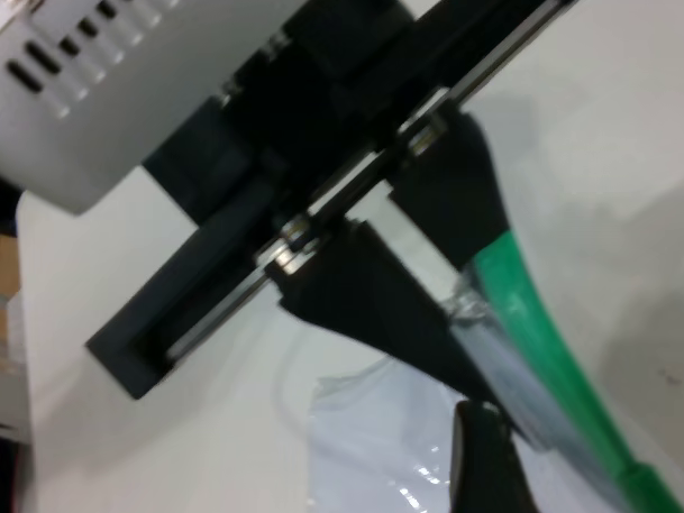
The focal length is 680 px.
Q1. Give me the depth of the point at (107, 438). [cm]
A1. About 42.0 cm.

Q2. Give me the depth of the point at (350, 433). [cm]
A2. About 30.5 cm.

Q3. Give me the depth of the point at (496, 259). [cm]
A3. About 13.5 cm.

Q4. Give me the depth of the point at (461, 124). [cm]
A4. About 13.4 cm.

